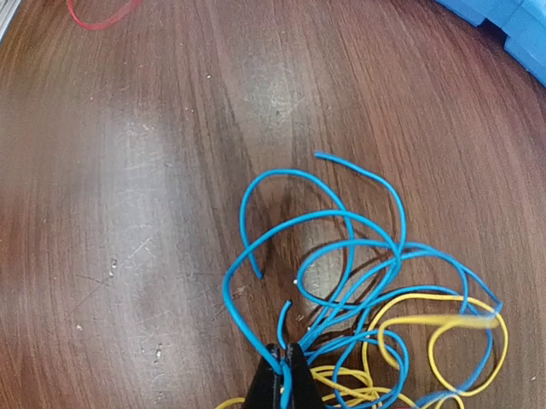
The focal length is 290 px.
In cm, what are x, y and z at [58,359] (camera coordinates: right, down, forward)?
(-12.5, 9.0, 11.6)

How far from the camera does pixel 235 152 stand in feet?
0.448

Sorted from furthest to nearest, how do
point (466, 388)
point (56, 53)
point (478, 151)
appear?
point (56, 53)
point (478, 151)
point (466, 388)

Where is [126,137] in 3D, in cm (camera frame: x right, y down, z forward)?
(-8.2, -3.6, 14.1)

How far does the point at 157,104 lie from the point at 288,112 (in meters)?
0.073

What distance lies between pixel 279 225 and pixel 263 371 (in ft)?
0.220

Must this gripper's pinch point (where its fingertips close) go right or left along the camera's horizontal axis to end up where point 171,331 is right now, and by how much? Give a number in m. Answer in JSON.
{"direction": "left", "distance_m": 0.051}

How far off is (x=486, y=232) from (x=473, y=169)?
34 millimetres

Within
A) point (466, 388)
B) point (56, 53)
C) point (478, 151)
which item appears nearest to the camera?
point (466, 388)

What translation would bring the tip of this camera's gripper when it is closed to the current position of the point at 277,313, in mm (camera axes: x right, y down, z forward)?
(-1, -6, 28)

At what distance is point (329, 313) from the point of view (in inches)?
4.65

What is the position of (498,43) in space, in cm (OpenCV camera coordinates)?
(16.8, -12.1, 15.1)

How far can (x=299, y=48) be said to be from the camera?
0.149 metres

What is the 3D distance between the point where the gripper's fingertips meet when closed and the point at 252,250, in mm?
48

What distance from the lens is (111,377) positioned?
11.4cm

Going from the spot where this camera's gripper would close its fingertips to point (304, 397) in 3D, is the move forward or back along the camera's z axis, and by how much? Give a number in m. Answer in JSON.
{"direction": "back", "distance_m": 0.032}

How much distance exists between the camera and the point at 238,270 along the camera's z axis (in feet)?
0.409

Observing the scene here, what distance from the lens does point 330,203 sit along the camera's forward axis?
0.130m

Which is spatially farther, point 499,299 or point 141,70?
point 141,70

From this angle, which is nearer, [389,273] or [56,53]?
[389,273]

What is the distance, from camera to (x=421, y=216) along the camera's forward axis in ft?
0.416

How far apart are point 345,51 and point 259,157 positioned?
0.082 meters

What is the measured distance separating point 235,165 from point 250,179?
0.40 inches

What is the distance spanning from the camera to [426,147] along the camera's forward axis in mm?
134

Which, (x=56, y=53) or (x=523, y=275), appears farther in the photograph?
(x=56, y=53)

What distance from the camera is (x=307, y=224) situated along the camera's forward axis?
128 millimetres

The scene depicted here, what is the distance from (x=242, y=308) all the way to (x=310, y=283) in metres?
0.032
